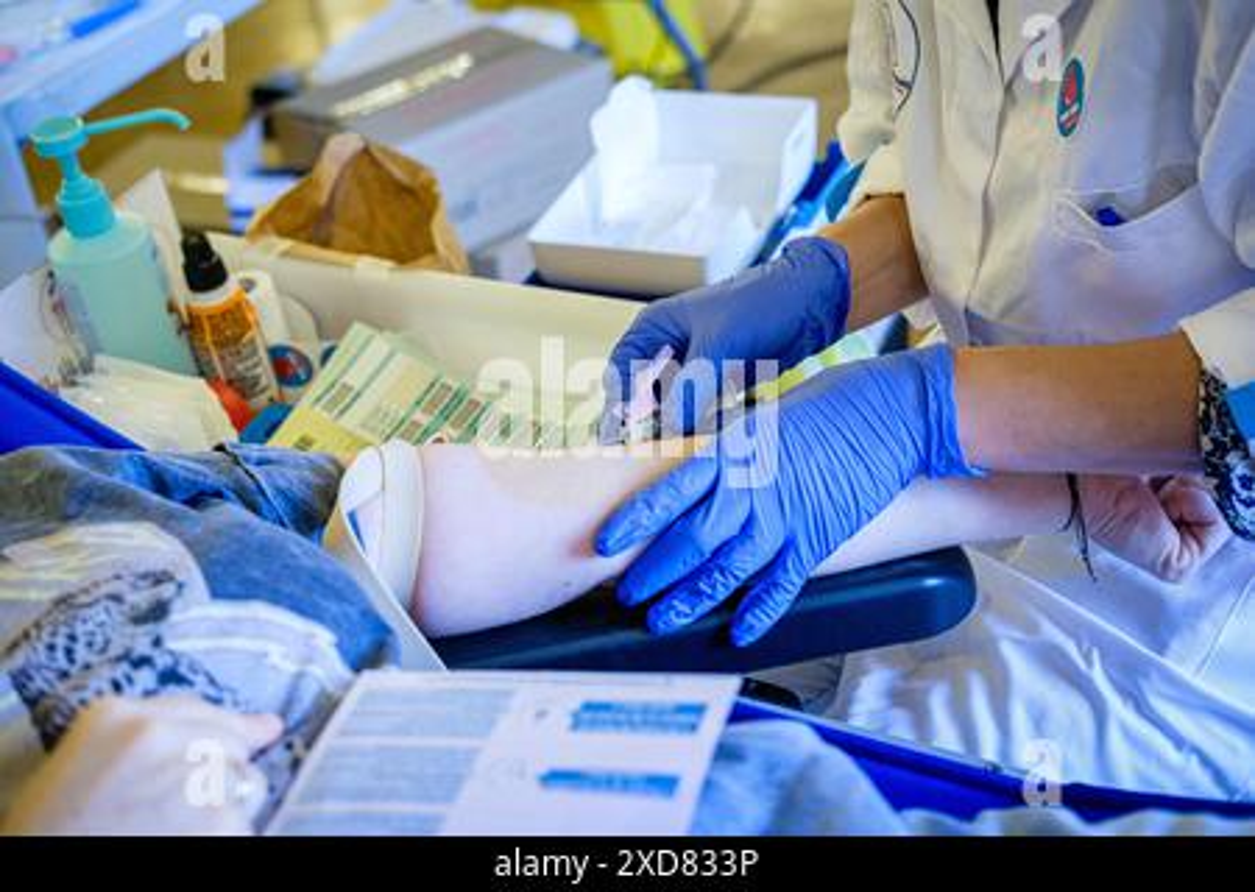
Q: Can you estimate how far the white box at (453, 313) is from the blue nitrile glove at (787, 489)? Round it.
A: 1 foot
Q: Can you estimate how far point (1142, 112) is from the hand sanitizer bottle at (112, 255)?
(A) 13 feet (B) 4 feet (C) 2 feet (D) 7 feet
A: C
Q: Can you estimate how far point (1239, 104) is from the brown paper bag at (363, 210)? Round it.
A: 2 feet
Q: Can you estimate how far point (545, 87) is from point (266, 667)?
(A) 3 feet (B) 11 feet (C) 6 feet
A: A
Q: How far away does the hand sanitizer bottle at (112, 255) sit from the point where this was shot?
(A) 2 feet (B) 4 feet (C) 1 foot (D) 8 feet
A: B
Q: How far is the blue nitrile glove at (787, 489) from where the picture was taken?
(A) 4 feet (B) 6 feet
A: A
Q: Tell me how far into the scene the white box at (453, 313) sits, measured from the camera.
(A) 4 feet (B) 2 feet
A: A
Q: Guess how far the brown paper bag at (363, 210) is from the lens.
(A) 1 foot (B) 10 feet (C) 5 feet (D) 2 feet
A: C
